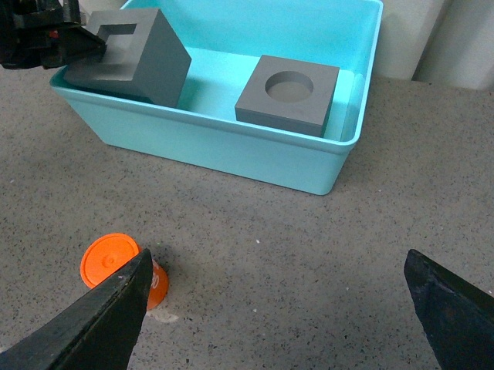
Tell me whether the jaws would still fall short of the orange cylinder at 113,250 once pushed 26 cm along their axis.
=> no
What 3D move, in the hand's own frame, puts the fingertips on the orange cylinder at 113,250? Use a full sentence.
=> Using the gripper's own axes, the move from the fingertips to the orange cylinder at 113,250 is 11.2 cm to the left, 9.0 cm down and 10.5 cm forward.
